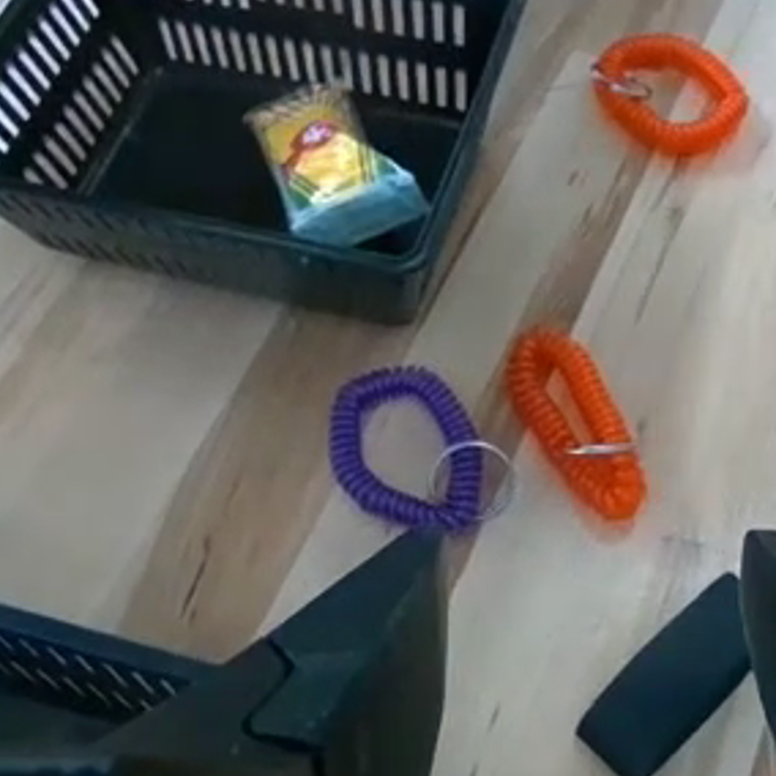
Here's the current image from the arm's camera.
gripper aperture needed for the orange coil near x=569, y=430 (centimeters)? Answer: 2.5 cm
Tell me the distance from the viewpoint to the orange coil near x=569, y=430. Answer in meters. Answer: 0.252 m
